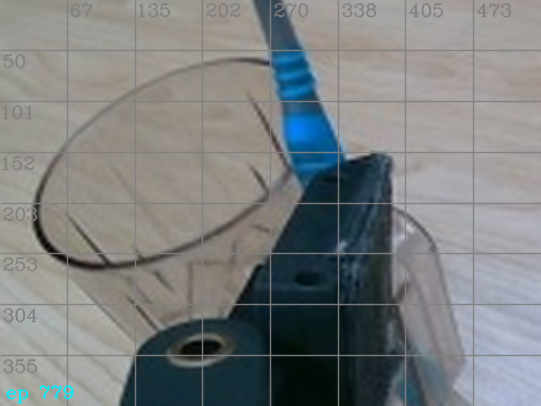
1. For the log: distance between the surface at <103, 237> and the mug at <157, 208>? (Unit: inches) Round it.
1
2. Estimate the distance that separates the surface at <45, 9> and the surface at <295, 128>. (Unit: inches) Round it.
18
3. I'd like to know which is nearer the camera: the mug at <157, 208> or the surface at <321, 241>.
surface at <321, 241>
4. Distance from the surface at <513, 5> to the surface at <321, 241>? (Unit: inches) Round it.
13
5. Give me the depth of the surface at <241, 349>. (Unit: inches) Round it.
3
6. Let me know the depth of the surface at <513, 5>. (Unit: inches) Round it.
15
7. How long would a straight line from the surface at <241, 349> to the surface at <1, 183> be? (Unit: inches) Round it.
15
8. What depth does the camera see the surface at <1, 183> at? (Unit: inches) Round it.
17
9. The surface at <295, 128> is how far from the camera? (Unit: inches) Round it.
7
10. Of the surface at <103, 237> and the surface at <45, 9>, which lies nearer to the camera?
surface at <103, 237>
